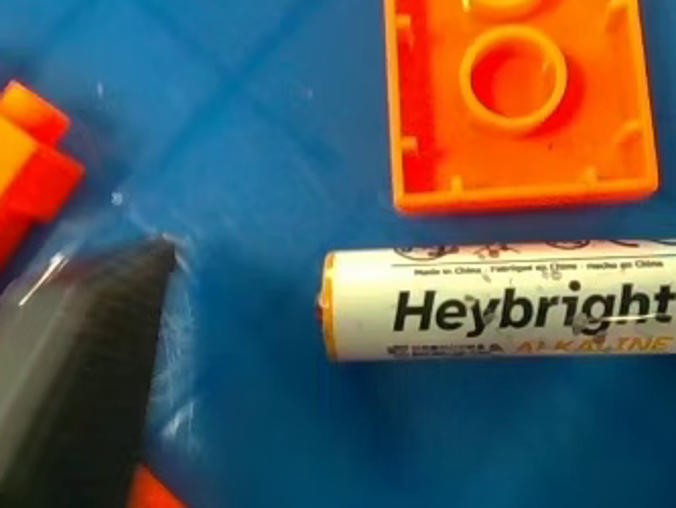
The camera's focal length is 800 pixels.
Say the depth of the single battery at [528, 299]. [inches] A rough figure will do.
4 in

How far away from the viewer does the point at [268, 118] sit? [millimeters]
114 mm

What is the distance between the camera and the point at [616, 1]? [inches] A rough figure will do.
4 in

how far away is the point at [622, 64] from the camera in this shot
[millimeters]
102 mm

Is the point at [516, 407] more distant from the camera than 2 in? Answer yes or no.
yes

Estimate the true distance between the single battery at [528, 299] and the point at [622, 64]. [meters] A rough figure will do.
0.03 m

